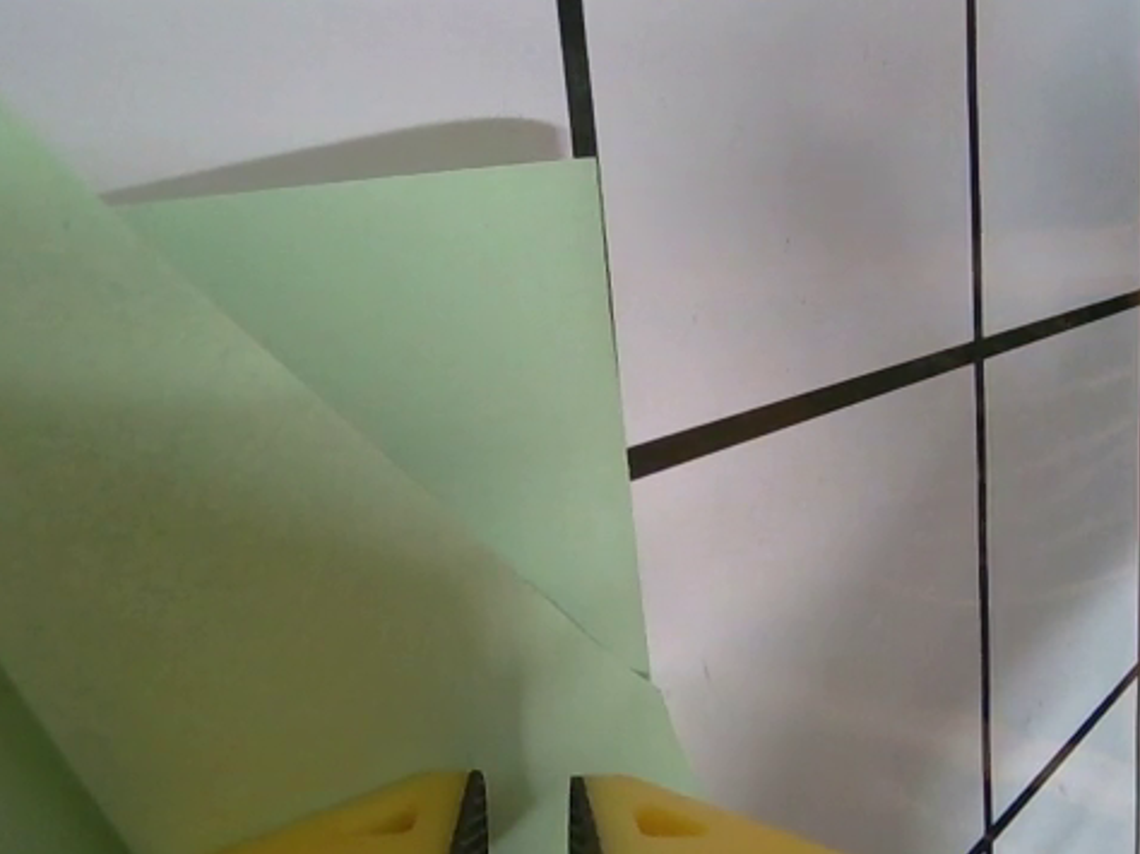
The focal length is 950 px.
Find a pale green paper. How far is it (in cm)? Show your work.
Pixel: (246, 626)
Edges: (28, 701), (307, 390)
Apparent span = √((307 - 28)² + (701 - 390)²) = 418 px
Real span ≈ 3.3 cm
Depth = focal length × real span / apparent span = 950 × 3.3 / 418 = 7.5 cm
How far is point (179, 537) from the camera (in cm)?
7.7
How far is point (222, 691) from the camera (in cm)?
8.1
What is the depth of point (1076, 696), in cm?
22.3
